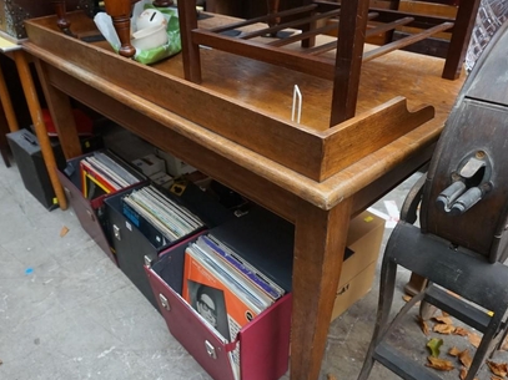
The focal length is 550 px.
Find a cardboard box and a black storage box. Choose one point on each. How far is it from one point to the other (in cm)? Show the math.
Cardboard box: at (360, 261), depth ≈ 147.8 cm
Black storage box: at (147, 238), depth ≈ 148.3 cm
Gap in the image plane ≈ 57.0 cm
Depth gap = 148.3 − 147.8 = 0.5 cm
Distance = √(gap in the image plane² + depth gap²) = √(57.0² + 0.5²) = 57.0 cm
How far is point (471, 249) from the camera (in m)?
0.971
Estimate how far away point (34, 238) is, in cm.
193.2
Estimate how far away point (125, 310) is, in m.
1.612
